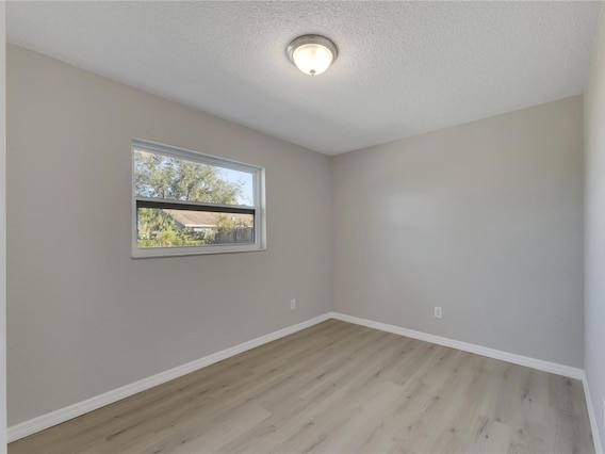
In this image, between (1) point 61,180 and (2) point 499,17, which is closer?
(2) point 499,17

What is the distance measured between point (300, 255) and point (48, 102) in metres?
2.67

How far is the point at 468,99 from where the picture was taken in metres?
2.33

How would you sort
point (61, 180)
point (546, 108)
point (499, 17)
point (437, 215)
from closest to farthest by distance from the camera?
1. point (499, 17)
2. point (61, 180)
3. point (546, 108)
4. point (437, 215)

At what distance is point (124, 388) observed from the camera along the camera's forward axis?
217cm

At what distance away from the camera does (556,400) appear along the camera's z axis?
6.31 ft

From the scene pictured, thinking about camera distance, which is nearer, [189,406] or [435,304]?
[189,406]

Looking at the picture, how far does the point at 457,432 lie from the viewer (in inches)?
66.1

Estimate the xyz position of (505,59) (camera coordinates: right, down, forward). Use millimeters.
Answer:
(1373, -1131, 1775)

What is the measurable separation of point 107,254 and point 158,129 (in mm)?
1086

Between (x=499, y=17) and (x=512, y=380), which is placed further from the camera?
(x=512, y=380)

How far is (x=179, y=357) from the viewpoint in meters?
2.47

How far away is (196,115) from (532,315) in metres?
3.62

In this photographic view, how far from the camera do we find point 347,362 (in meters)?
2.63

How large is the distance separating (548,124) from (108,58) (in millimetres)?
3527

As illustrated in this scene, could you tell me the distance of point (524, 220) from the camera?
2.46 m

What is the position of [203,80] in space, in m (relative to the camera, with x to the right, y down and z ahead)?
(-0.74, -1.11, 2.13)

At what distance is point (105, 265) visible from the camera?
6.91ft

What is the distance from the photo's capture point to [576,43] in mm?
1596

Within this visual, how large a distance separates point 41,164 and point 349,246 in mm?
3183

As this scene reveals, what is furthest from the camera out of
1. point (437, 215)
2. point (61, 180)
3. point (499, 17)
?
point (437, 215)

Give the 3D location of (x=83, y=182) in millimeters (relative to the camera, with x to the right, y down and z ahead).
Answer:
(-1542, -314, 2033)

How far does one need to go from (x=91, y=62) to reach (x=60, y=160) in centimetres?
70
